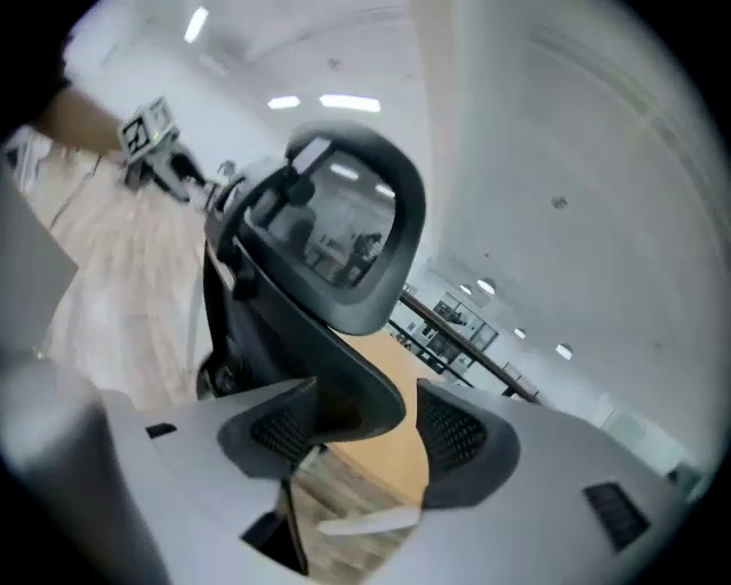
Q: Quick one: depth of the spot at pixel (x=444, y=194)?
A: 175.9 cm
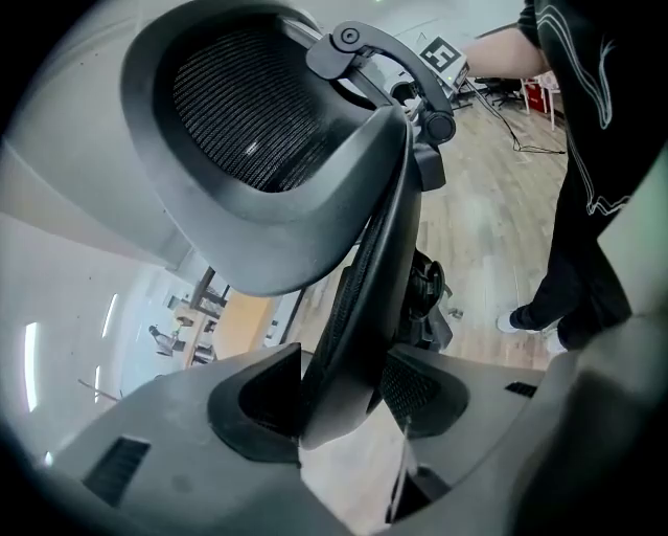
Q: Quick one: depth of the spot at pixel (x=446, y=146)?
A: 148.3 cm
